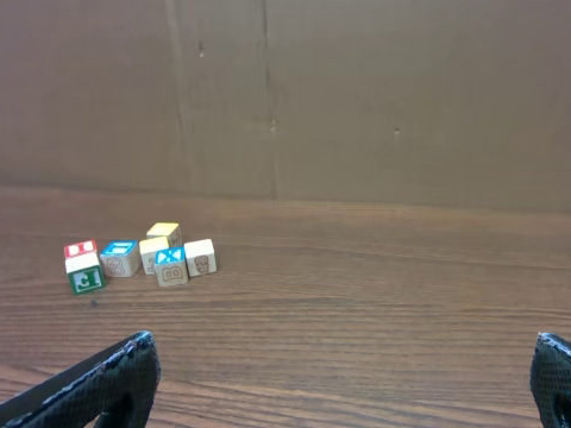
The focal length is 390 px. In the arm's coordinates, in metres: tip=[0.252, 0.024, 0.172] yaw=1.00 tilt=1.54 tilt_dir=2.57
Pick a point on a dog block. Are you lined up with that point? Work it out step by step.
Dog block: pixel (199, 249)
Going straight down, the gripper lands: below the picture
Gap right in the picture ≈ -0.166 m
Gap up in the picture ≈ 0.306 m
Picture right, in the arm's axes = (cos(yaw), sin(yaw)) = (cos(1.00), sin(1.00)) = (0.540, 0.841)
Picture up, in the arm's axes = (-sin(yaw), cos(yaw)) = (-0.841, 0.540)
Move = gap right × picture right + gap up × picture up = -0.166 × (0.540, 0.841) + 0.306 × (-0.841, 0.540) = (-0.347, 0.026) m
Target = tip + move = (0.252, 0.024) + (-0.347, 0.026) = (-0.095, 0.050) m
Distance to move = √((-0.347)² + 0.026²) = 0.348 m
Lined up (within 0.02 m)? 0.348 ≥ 0.02, so no
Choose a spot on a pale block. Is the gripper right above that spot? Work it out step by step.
Pale block: pixel (170, 266)
Going straight down, the gripper lands: below the picture
Gap right in the picture ≈ -0.187 m
Gap up in the picture ≈ 0.275 m
Picture right, in the arm's axes = (cos(yaw), sin(yaw)) = (cos(1.00), sin(1.00)) = (0.540, 0.841)
Picture up, in the arm's axes = (-sin(yaw), cos(yaw)) = (-0.841, 0.540)
Move = gap right × picture right + gap up × picture up = -0.187 × (0.540, 0.841) + 0.275 × (-0.841, 0.540) = (-0.332, -0.009) m
Target = tip + move = (0.252, 0.024) + (-0.332, -0.009) = (-0.080, 0.015) m
Distance to move = √((-0.332)² + (-0.009)²) = 0.332 m
Lined up (within 0.02 m)? 0.332 ≥ 0.02, so no
